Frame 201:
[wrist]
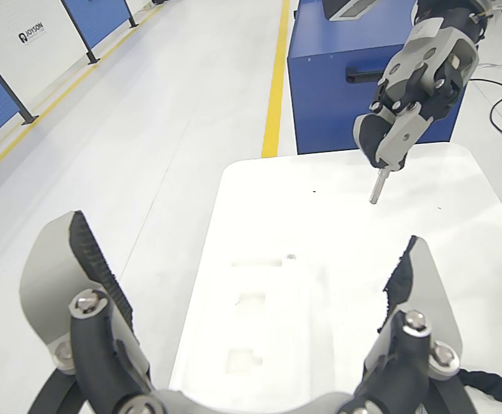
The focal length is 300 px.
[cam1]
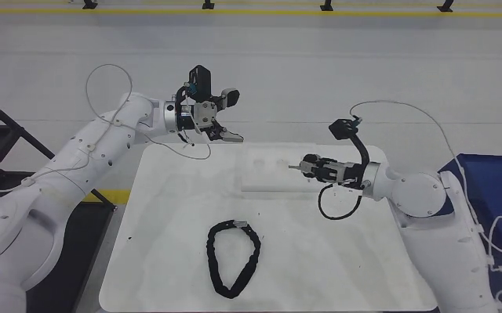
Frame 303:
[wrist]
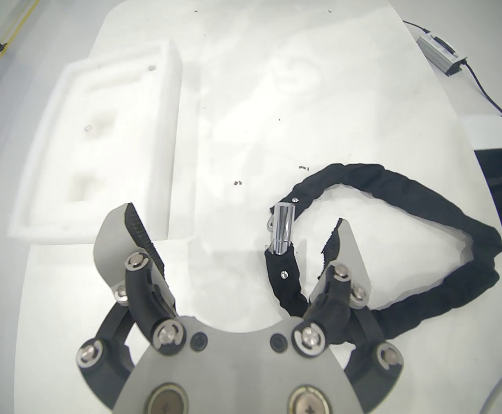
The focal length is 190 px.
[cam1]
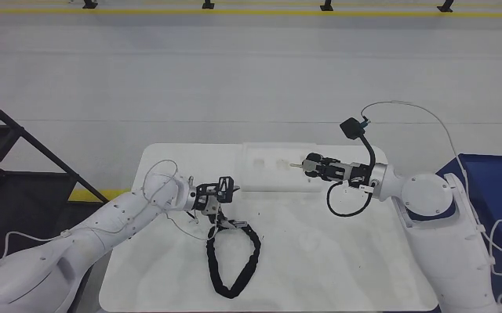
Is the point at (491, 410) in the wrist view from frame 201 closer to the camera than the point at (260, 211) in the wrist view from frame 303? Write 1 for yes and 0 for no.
0

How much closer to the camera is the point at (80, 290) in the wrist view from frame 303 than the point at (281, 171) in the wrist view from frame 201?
54.2 cm

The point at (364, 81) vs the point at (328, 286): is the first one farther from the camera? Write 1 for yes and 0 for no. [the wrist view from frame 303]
1

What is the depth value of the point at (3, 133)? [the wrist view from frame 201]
roughly 290.1 cm

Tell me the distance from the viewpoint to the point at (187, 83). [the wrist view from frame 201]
roughly 277.9 cm

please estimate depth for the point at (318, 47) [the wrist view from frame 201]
roughly 72.1 cm

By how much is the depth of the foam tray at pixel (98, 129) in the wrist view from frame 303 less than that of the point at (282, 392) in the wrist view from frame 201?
12.4 cm

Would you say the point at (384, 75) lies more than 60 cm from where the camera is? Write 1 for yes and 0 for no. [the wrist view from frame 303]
0

